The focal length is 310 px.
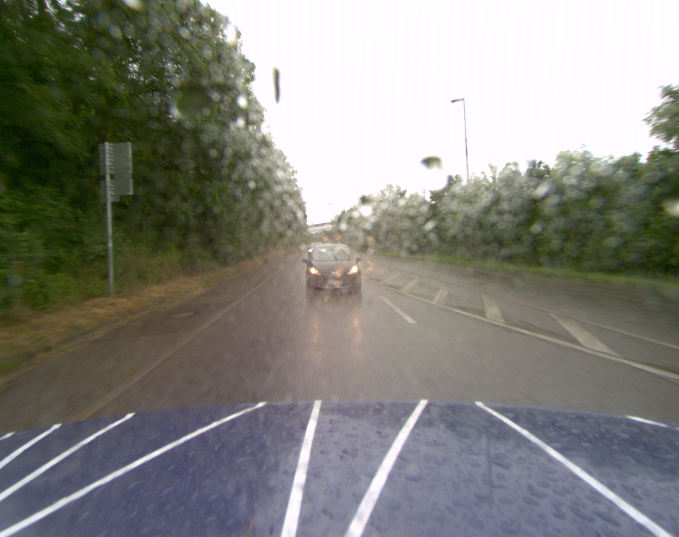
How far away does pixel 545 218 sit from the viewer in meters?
15.6

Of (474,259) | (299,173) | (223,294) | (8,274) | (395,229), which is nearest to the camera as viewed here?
(8,274)

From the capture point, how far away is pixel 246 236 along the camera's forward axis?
2006 centimetres

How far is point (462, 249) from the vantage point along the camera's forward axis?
778 inches

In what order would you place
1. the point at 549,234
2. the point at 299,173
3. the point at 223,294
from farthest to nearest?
the point at 299,173, the point at 549,234, the point at 223,294

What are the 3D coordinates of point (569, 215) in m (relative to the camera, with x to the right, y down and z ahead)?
(10.46, -2.47, 14.96)

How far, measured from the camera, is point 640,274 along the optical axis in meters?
10.7

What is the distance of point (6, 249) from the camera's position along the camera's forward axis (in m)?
5.71

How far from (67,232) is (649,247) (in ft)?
51.1

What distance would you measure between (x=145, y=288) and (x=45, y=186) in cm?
549

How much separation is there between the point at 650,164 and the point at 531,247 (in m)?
5.57

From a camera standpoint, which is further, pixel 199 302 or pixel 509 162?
pixel 509 162

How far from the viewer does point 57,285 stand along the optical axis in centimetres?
624

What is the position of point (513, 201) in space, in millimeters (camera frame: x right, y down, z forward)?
(9264, -3642, 17243)

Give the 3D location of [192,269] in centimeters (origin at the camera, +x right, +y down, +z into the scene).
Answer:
(-615, 2, 1267)

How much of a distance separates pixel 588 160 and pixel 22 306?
1978 cm

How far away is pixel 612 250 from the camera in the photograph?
38.6ft

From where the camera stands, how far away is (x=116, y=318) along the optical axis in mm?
6729

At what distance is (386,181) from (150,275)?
33.7 metres

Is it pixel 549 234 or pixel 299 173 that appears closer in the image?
pixel 549 234

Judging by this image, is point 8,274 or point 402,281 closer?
point 8,274

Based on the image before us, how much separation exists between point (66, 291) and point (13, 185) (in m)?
5.59

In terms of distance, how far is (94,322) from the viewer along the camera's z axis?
6.31m
